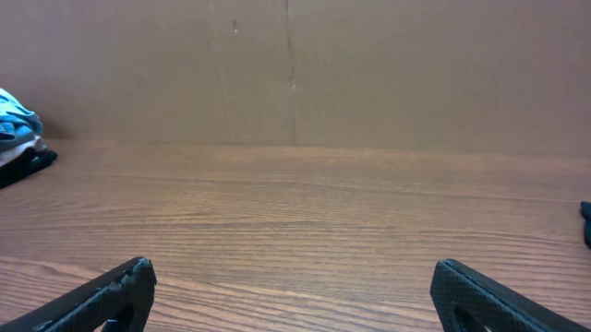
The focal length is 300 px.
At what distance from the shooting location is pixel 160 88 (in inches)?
24.95

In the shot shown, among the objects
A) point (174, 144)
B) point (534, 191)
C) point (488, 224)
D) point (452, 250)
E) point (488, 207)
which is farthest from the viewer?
point (174, 144)

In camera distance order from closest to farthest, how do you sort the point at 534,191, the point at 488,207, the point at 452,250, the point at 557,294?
the point at 557,294
the point at 452,250
the point at 488,207
the point at 534,191

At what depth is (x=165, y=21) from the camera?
562 millimetres

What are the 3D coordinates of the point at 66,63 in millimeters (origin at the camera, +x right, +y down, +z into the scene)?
(-490, -220, 641)

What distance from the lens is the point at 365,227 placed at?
39.8cm

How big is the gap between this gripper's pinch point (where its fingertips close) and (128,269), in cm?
4.7

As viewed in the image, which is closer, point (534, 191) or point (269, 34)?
point (534, 191)

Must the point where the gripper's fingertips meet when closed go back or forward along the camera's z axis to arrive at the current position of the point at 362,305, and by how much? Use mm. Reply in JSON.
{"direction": "forward", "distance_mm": 198}

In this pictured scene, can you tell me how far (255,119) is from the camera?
0.633 meters

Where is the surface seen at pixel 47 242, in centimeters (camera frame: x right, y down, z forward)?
(-32.9, 10.4, 39.7)

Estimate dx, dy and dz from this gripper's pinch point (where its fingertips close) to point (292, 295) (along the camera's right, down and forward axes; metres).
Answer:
(0.000, 0.100, 0.212)

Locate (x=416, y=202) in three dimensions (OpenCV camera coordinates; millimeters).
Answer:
(182, 56, 442)

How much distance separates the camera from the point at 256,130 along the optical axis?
25.45 inches

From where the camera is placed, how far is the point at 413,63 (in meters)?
0.528

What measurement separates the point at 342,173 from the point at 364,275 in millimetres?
229

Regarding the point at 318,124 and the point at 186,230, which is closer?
the point at 186,230

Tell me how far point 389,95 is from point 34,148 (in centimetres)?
69.9

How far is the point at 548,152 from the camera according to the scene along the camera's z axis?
1.848 ft

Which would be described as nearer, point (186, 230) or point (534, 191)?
point (186, 230)

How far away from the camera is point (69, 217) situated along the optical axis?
1.467 feet

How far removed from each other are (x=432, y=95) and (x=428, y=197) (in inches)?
8.26

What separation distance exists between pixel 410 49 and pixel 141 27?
19.85 inches

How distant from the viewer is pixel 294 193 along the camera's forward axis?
1.576ft

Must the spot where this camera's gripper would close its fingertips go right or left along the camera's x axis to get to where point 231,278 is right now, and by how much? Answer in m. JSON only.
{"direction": "left", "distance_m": 0.068}

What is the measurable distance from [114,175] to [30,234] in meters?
0.169

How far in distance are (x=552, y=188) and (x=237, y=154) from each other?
543 millimetres
